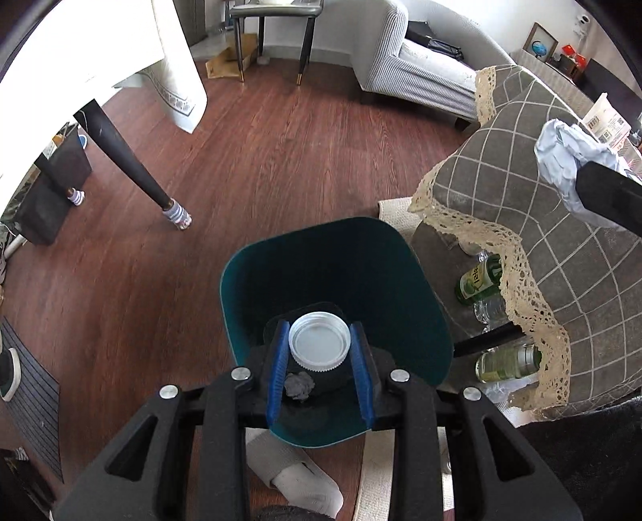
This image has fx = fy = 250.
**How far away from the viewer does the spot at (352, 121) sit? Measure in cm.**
About 87.6 centimetres

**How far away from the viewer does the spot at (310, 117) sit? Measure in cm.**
About 85.1 centimetres

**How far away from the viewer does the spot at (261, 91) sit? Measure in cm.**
About 92.2 centimetres

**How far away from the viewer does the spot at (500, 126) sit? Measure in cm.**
About 16.4 centimetres

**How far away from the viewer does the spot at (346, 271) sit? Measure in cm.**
About 41.0 centimetres

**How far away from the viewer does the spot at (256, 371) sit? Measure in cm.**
About 8.5 centimetres

